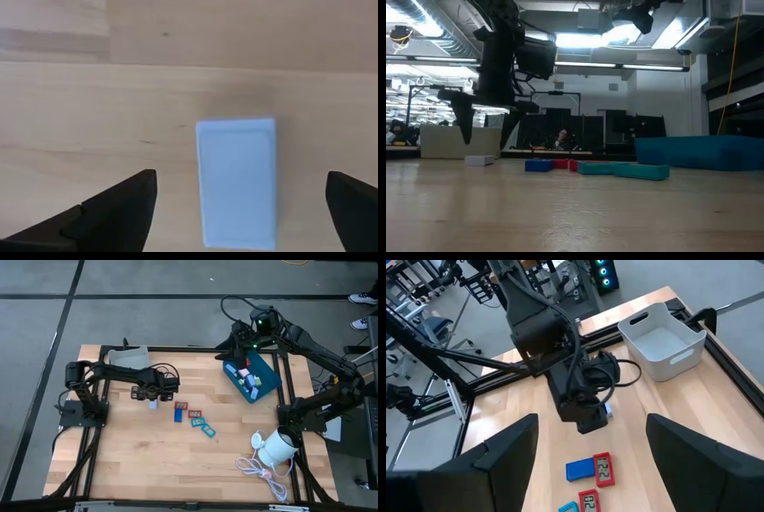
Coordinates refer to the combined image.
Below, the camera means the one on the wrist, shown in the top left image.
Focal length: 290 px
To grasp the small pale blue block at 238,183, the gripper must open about four centimetres.
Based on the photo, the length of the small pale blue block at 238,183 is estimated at six centimetres.
